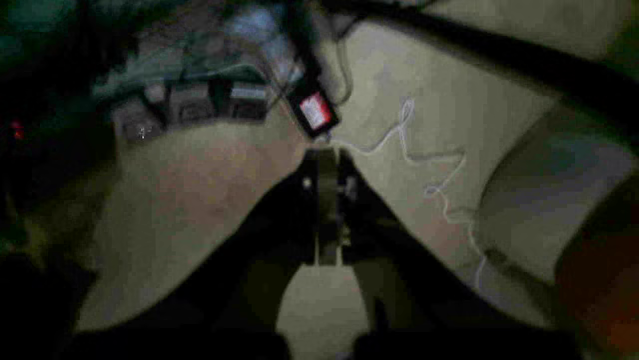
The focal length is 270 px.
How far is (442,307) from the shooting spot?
0.06 metres

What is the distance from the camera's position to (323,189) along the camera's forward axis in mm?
94

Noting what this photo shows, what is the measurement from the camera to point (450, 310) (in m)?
0.05
